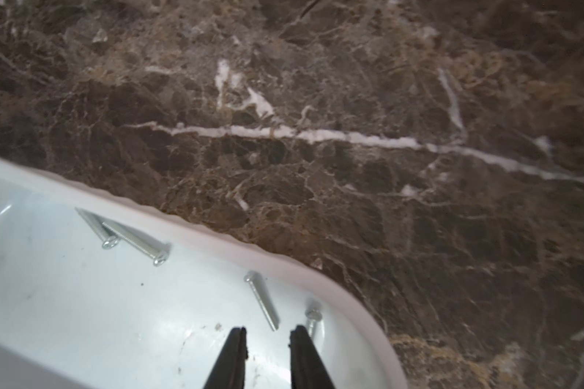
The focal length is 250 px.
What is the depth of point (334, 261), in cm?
14.1
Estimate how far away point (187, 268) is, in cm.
14.7
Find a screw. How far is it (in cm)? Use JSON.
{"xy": [157, 254], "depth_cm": 14.9}
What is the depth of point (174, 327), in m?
0.147
